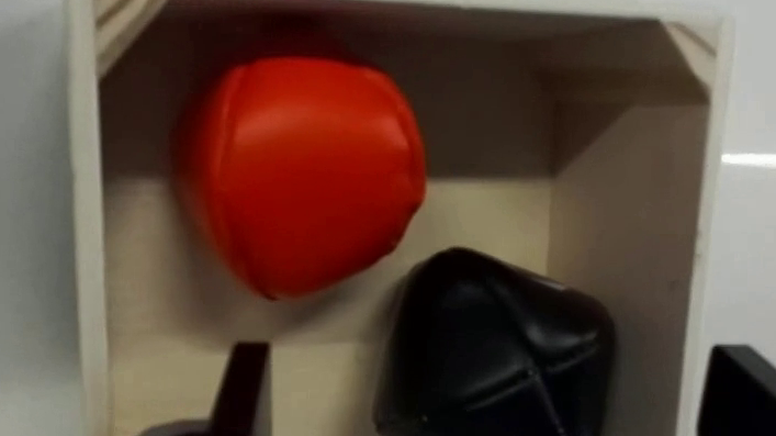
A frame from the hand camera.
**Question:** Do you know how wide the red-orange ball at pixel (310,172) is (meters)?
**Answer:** 0.050 m.

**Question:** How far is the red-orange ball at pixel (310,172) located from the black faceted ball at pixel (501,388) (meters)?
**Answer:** 0.065 m.

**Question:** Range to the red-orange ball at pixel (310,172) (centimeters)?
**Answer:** 16.2 cm.

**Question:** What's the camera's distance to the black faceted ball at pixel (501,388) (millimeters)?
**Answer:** 181 mm.

